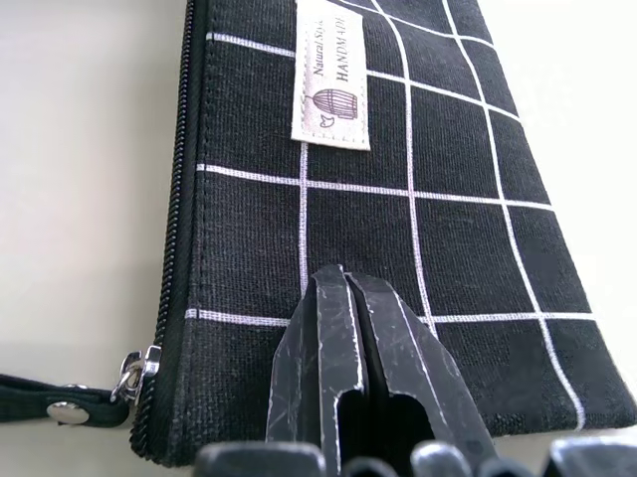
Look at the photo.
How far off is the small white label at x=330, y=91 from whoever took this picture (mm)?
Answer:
120 mm
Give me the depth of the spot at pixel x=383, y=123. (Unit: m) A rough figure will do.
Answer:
0.13 m
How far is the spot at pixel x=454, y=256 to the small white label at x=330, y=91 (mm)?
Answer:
63 mm
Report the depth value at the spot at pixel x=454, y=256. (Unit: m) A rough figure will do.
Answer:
0.12 m
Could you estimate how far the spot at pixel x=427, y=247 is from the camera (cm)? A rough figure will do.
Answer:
12 cm
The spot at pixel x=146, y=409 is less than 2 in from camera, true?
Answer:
no
